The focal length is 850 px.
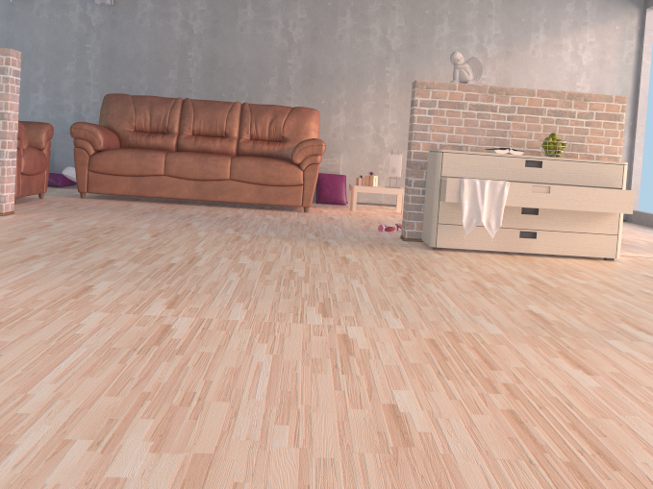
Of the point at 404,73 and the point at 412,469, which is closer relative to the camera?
the point at 412,469

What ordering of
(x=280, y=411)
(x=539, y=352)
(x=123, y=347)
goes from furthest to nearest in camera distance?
(x=539, y=352) → (x=123, y=347) → (x=280, y=411)

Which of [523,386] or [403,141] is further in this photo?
[403,141]

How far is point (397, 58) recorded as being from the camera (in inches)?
356

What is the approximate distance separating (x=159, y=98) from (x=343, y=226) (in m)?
2.77

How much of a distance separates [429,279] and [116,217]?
2772mm

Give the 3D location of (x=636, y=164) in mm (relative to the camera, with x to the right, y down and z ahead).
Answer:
(3389, -871, 9142)

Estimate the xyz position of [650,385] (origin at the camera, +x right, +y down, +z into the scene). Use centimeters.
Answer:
(85, 37, 223)

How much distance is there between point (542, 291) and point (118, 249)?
2.06 m

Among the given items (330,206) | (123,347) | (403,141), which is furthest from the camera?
(403,141)

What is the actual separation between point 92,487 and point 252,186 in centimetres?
611

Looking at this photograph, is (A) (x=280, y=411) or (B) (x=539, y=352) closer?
(A) (x=280, y=411)

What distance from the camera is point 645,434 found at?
1.81 meters

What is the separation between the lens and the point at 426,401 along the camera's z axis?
1974 mm

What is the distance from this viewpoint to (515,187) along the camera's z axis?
193 inches

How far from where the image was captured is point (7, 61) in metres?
5.41

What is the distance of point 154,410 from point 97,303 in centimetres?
117

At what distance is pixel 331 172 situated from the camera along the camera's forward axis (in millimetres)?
8998

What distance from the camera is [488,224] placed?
4.91 m

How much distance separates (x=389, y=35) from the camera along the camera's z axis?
9.02m

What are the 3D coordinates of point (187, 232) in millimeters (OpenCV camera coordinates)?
(-842, -72, 5221)

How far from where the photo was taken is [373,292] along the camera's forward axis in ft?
11.3

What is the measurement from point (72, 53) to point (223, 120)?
82.2 inches
